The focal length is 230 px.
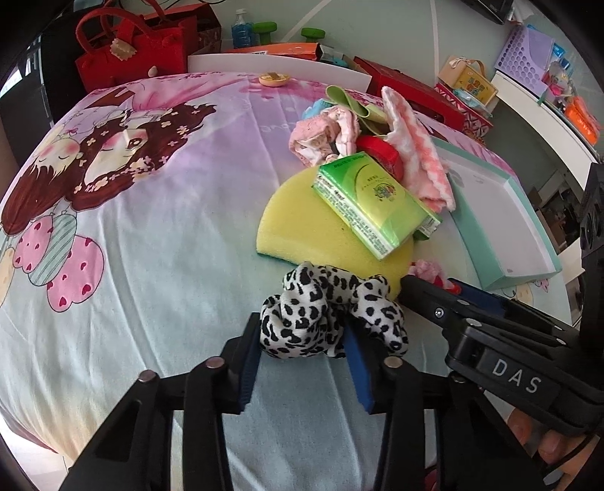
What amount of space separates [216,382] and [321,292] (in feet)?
0.173

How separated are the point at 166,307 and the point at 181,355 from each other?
1.19 inches

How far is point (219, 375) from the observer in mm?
70

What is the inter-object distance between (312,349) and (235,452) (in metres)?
0.074

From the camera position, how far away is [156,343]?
0.109m

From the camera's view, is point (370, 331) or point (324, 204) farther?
point (324, 204)

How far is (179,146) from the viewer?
18.9cm

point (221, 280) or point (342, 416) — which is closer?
point (342, 416)

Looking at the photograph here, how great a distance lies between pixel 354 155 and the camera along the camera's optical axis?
5.59 inches

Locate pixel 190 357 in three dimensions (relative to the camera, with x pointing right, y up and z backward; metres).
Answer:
(-0.061, -0.054, -0.110)

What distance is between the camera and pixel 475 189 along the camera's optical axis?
0.917ft

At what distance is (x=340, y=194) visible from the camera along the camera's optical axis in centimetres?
12.6

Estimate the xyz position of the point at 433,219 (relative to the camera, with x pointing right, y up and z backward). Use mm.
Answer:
(97, 30, -148)

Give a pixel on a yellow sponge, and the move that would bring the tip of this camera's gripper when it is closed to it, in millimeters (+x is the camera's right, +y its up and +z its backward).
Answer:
(302, 227), offset (1, 53, 0)

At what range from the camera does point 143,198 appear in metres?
0.152

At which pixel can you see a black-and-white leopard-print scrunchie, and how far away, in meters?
(313, 314), 0.089 meters

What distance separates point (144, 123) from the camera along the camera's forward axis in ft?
0.657

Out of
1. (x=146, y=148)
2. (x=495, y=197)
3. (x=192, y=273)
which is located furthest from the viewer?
(x=495, y=197)

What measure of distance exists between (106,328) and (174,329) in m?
0.052
